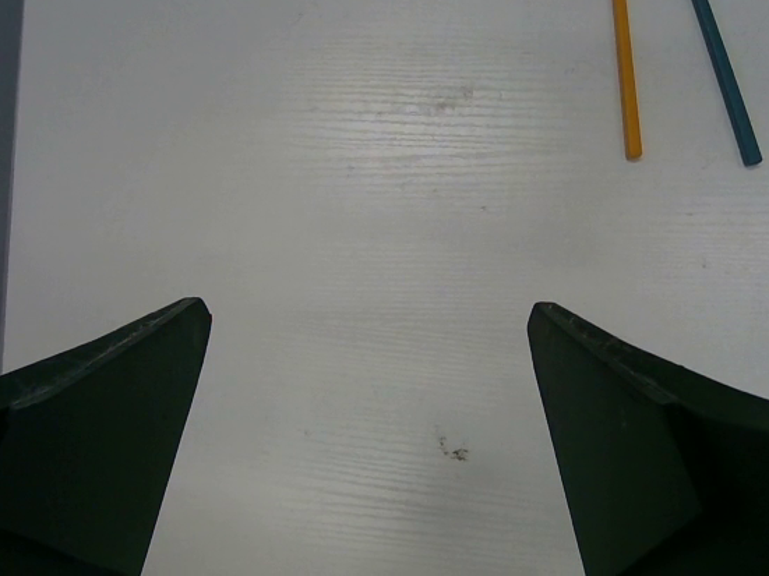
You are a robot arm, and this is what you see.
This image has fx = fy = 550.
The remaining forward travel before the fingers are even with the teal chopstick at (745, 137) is 130 mm.
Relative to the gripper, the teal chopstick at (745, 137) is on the right.
